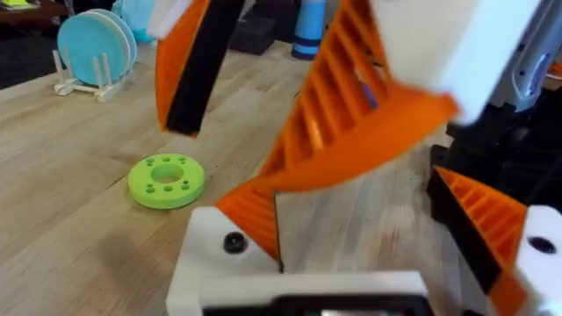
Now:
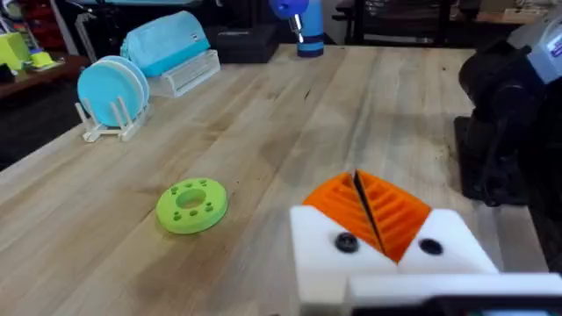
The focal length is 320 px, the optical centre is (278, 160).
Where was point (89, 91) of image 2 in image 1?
[70, 41]
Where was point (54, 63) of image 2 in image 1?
[28, 5]
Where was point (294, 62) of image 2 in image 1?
[287, 61]
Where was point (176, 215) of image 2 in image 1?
[149, 187]
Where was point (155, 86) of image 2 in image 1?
[142, 52]
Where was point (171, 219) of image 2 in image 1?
[143, 191]
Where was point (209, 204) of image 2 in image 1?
[186, 182]
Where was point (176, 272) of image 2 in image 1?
[140, 246]
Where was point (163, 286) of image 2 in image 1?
[125, 258]
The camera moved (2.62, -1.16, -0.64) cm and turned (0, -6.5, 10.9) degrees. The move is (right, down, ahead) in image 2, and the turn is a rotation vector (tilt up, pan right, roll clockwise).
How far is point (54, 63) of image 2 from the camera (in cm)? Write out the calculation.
Same point in image 1: (28, 5)
Lens distortion: small
Corrected for the turn = (28, 5) rotated by (0, 6.5, -10.9) degrees = (60, 60)
Shift in x = 60 - 54 = 6 px, too small to triangulate
Depth ~ 137.7 cm
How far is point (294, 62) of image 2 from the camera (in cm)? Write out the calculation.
Same point in image 1: (287, 61)
Lens distortion: small
Corrected for the turn = (287, 61) rotated by (0, 6.5, -10.9) degrees = (304, 57)
Shift in x = 304 - 294 = 10 px
Pixels from centre = 304 - 278 = 26 px
Depth = (focal length * move right - pixels from centre * move ahead) / shift = (320 * 2.62 - 26 * (-0.64)) / 10 = (838.4 - (-16.64)) / 10 = 855.04 / 10 = 85.5 cm
